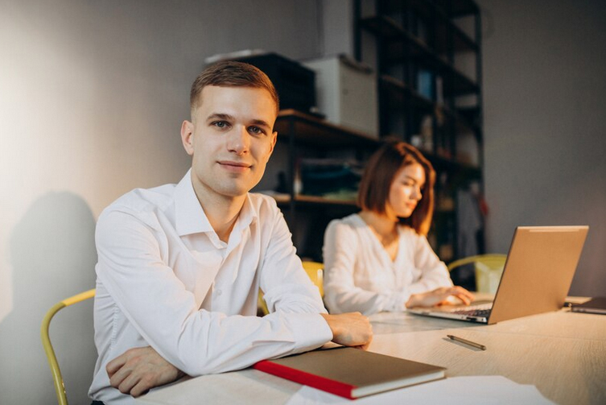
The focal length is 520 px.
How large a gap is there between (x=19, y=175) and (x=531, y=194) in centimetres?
448

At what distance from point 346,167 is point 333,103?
0.36 meters

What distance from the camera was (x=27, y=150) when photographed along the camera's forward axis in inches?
67.7

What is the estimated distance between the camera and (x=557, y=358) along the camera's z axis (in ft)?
3.65

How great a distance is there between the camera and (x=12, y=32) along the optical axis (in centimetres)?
167

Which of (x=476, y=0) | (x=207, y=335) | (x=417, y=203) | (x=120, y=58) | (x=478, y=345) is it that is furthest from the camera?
(x=476, y=0)

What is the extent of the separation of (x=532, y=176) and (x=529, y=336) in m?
3.99

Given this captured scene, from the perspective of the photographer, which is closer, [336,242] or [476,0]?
[336,242]

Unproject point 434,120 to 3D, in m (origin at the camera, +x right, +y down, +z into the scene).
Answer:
(1.05, -0.66, 4.17)

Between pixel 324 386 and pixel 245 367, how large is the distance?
221 millimetres

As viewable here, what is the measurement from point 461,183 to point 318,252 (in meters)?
2.33

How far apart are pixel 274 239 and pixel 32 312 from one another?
881 millimetres

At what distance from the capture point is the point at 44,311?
5.82 ft

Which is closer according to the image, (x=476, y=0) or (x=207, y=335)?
(x=207, y=335)

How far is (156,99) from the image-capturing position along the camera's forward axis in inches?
88.5

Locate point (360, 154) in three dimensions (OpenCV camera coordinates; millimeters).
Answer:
(391, -325, 3545)

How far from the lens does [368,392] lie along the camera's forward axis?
2.70 ft

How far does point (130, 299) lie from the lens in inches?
43.9

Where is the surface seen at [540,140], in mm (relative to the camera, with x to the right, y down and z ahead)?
(2255, -588, 4922)

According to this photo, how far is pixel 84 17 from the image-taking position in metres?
1.93

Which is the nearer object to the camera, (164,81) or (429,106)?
(164,81)

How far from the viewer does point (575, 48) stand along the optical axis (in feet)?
15.7

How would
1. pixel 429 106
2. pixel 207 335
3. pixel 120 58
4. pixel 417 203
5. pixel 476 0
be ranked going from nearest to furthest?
pixel 207 335 → pixel 120 58 → pixel 417 203 → pixel 429 106 → pixel 476 0
